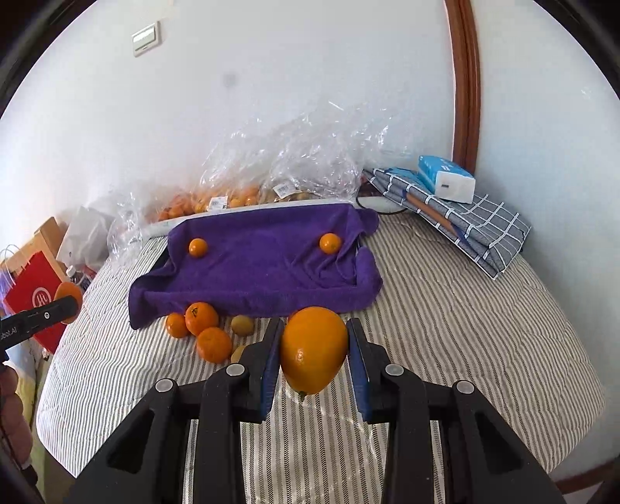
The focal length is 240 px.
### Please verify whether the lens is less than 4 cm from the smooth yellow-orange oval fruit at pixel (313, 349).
nope

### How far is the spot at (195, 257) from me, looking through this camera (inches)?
about 14.8 in

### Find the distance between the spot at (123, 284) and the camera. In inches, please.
about 14.1 in

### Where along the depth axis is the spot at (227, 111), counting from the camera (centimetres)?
about 45.8 cm

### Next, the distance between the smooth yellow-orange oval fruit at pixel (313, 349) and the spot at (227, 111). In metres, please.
about 0.577 m

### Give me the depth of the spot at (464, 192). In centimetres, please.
about 38.5 cm

